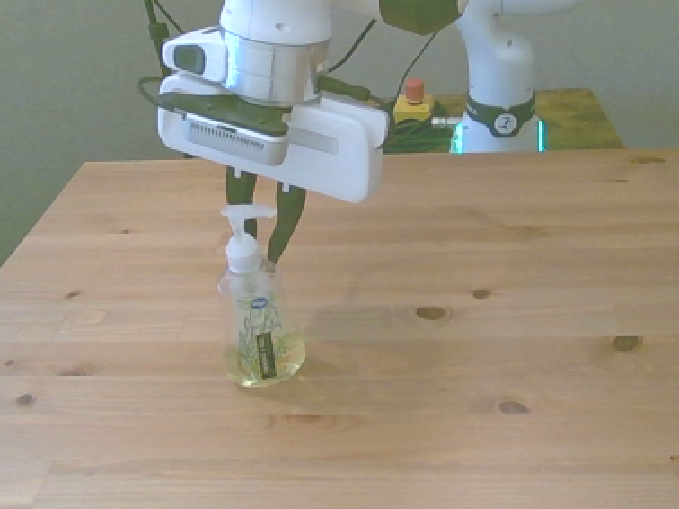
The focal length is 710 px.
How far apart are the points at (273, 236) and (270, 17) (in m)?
0.204
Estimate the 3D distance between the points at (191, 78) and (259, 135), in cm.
7.0
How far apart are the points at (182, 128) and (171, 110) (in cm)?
1.7
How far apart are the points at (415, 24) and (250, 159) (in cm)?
17.7
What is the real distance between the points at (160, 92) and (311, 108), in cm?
13.5
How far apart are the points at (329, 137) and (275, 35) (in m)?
0.092
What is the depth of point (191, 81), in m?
0.571
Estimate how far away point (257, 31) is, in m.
0.516
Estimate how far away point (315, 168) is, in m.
0.579
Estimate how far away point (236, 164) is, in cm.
61.3
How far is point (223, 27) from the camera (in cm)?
53.8
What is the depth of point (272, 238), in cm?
63.4
